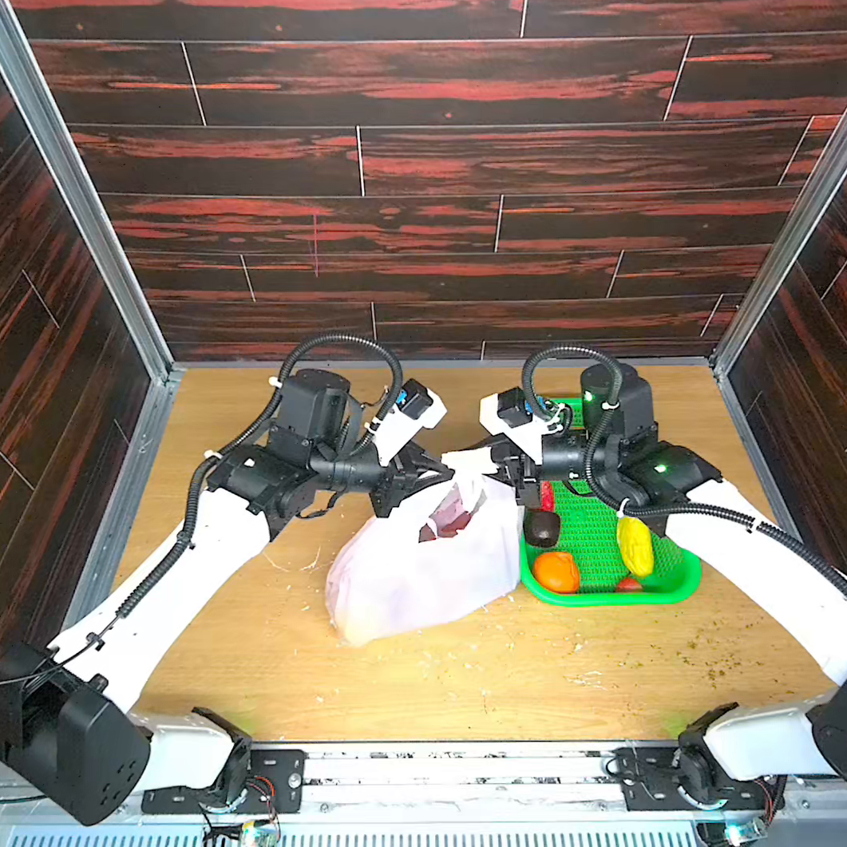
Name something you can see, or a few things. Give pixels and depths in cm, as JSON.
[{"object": "dark purple fruit", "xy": [541, 529], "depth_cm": 92.6}, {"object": "metal base rail", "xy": [384, 794], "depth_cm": 75.5}, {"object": "orange fake fruit", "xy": [557, 571], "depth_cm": 86.7}]
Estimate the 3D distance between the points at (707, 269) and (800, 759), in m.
0.821
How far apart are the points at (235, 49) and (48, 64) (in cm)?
26.8
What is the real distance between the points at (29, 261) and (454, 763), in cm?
91.9
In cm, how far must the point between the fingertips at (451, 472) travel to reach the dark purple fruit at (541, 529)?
29.4
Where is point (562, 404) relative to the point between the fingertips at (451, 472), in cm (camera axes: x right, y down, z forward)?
10.8, -8.0, -9.9
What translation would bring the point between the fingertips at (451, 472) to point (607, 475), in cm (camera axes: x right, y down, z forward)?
15.2, -0.7, -10.7
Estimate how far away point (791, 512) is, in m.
1.052
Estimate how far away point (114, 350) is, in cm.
111.0
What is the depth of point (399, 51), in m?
0.780
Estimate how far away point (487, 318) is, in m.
1.149
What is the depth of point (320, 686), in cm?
83.5
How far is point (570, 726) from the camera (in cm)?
79.9
